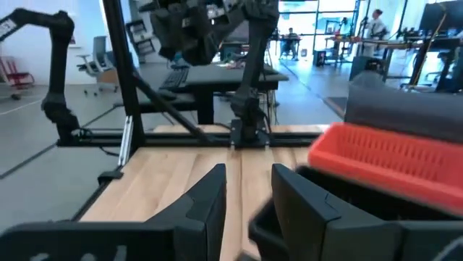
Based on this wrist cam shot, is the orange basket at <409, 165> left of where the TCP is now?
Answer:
No
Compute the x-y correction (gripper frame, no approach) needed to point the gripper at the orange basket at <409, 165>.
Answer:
Right 23.3 centimetres, then down 9.8 centimetres
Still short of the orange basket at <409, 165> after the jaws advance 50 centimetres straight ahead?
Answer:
No
